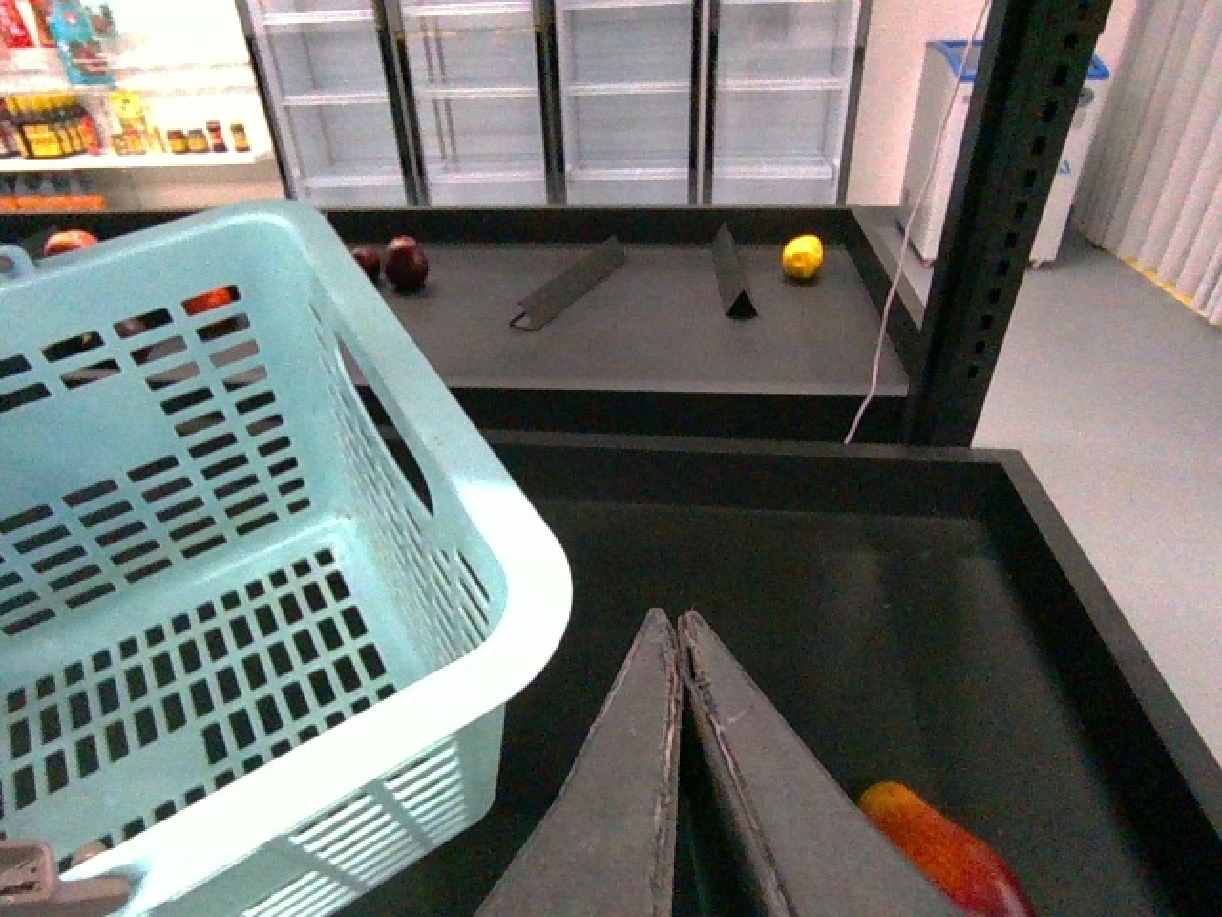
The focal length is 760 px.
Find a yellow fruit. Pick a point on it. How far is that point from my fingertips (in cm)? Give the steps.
Where the fingertips would meet: at (670, 638), depth ≈ 10.0 cm
Yellow fruit: at (802, 255), depth ≈ 131.3 cm
Ahead = object depth − fingertip depth = 131.3 − 10.0 = 121.3 cm
Right of the fingertips ≈ 32.4 cm
Down from the fingertips ≈ -39.1 cm
Distance = √(ahead² + right² + down²) = √(121.3² + 32.4² + (-39.1)²) = 131.5 cm
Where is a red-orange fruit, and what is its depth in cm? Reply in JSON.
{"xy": [946, 849], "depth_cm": 44.8}
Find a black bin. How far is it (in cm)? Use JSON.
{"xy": [1070, 554], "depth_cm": 61.8}
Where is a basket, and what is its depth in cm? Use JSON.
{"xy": [289, 575], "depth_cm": 43.9}
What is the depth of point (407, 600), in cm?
38.3
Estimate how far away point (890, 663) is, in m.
0.622
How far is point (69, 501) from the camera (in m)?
0.391
